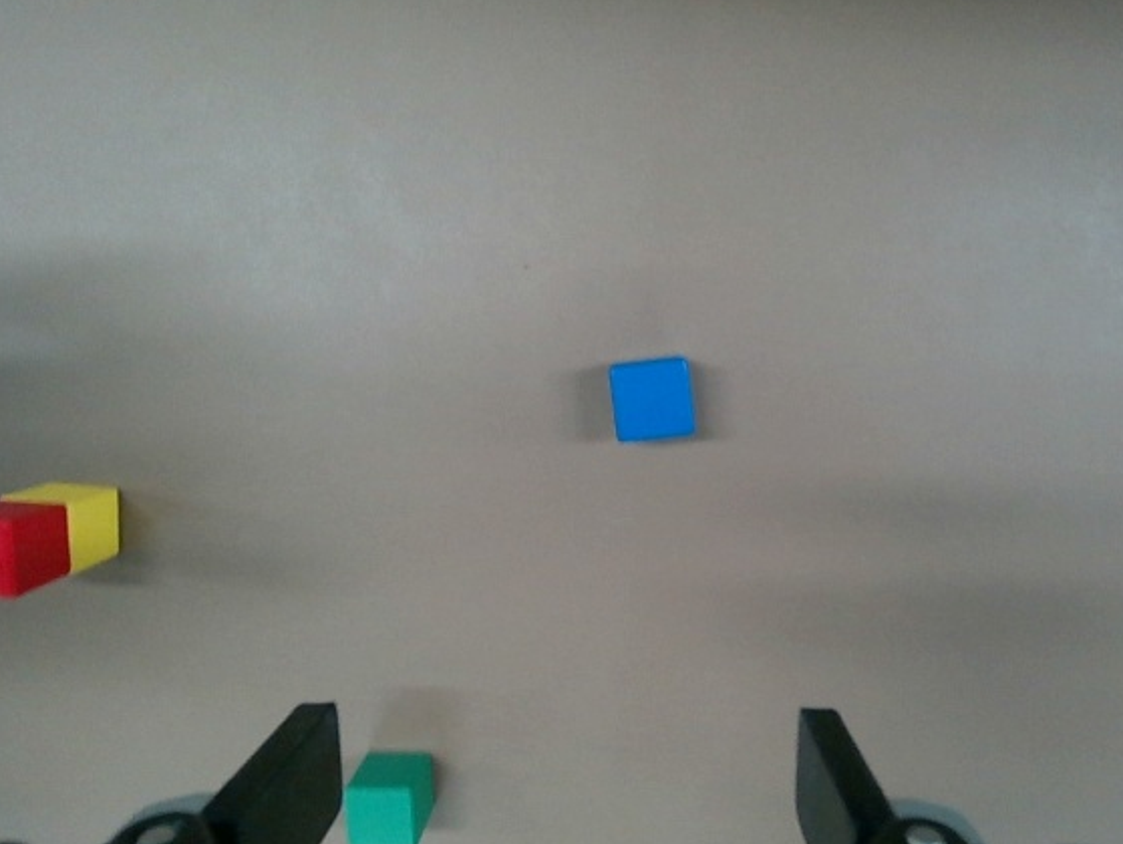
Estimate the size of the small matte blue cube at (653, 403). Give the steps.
Physical span ≈ 5.1 cm
Endpoints: (648, 359), (658, 439)
Span in pixels = √((658 - 648)² + (439 - 359)²) = 81 px
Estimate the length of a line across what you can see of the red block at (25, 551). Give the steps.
Physical span ≈ 5.4 cm
Endpoints: (25, 504), (25, 591)
Span in pixels = 591 - 504 = 87 px
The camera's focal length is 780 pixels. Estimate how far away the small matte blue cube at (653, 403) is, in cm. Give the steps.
Depth = focal length × physical span / span in pixels = 780 × 5.1 / 81 = 49.1 cm
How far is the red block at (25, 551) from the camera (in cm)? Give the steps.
Depth = focal length × physical span / span in pixels = 780 × 5.4 / 87 = 48.4 cm
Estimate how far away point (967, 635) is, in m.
0.570
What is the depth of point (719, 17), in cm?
50.3
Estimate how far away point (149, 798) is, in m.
0.603
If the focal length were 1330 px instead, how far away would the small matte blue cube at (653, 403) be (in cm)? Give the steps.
Depth = focal length × physical span / span in pixels = 1330 × 5.1 / 81 = 83.7 cm
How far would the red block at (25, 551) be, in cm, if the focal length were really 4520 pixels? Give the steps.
Depth = focal length × physical span / span in pixels = 4520 × 5.4 / 87 = 280.6 cm
